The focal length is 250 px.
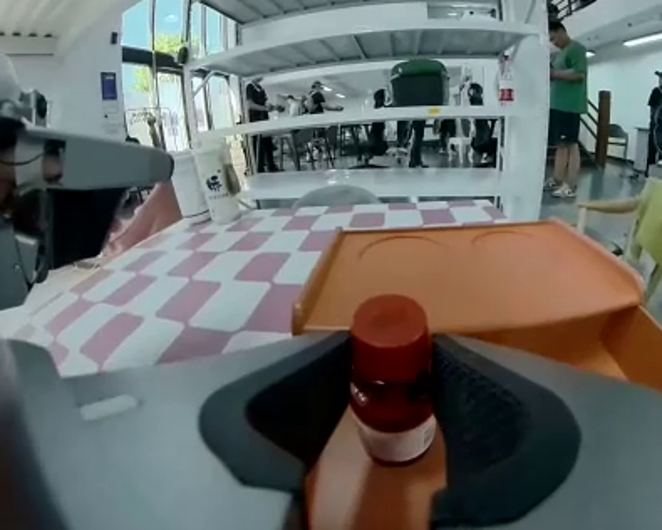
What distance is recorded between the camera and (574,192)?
1503mm

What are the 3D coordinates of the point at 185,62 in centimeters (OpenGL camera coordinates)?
(-89.1, 105.5, -109.4)

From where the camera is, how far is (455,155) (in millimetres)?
3697

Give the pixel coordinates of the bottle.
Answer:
[394, 381]

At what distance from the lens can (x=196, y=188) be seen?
22.23 inches

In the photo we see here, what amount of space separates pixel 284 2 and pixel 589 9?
4.507 meters

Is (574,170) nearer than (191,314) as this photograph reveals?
No

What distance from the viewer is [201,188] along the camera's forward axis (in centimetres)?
56.9

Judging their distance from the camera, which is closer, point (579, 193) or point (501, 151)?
point (501, 151)

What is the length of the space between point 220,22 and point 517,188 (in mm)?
8510

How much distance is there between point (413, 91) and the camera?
956 millimetres

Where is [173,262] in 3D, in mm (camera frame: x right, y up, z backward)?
(-277, -4, -433)

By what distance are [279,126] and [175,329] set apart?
118.8cm

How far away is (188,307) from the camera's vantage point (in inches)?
12.34

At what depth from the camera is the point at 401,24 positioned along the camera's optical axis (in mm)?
782

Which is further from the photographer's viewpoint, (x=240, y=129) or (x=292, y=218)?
(x=240, y=129)

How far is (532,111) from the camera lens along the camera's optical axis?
799 mm

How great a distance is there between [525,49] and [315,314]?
71.25 inches
